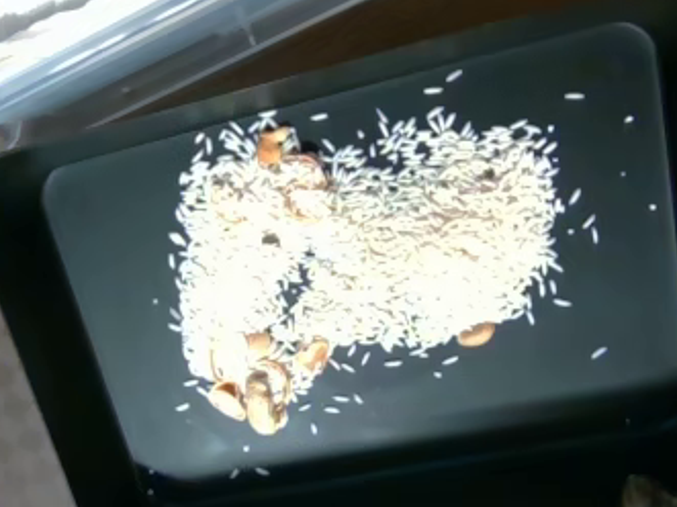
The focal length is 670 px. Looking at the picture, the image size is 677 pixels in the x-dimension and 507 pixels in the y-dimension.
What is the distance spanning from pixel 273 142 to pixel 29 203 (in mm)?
105

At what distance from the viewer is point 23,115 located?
0.258 meters

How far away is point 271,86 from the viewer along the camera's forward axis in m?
0.242

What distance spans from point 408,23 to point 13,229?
174 millimetres

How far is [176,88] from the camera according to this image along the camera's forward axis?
26.2 centimetres

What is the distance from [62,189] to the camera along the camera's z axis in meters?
0.274

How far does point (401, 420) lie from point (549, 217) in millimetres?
106

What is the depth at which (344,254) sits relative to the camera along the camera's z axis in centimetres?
27.3

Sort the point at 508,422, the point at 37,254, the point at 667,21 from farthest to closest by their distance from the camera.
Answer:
the point at 508,422 → the point at 37,254 → the point at 667,21

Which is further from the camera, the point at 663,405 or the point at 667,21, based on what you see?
the point at 663,405

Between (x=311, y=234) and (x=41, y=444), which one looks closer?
(x=311, y=234)

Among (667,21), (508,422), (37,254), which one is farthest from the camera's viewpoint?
(508,422)

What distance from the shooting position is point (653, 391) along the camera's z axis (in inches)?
11.25

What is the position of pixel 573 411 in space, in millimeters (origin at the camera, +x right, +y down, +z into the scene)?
(101, 68, 289)

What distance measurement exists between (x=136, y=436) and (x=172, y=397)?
0.028 metres

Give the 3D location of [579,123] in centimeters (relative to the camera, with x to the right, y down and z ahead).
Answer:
(9.1, -4.9, 26.0)

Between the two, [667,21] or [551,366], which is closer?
[667,21]

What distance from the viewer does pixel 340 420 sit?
293 mm

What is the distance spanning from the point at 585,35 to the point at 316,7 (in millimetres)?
99

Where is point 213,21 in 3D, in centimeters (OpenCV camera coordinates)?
(-4.7, -8.7, 25.2)

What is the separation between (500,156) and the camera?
0.862 ft

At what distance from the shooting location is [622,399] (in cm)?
28.7

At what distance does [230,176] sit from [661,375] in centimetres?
19.7
